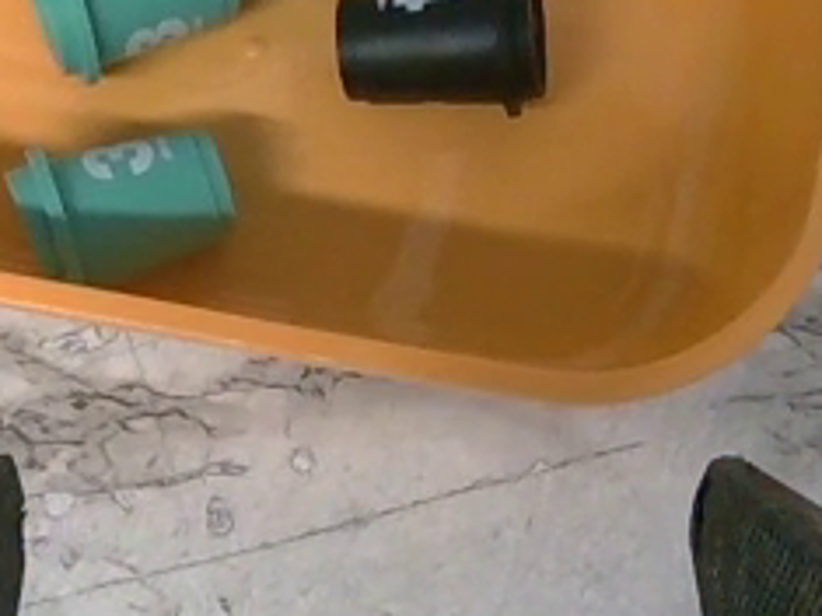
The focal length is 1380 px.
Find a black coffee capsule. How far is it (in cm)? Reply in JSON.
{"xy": [452, 36], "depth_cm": 29.2}
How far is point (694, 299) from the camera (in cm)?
30.1
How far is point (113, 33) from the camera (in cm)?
30.1
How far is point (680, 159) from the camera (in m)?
0.315
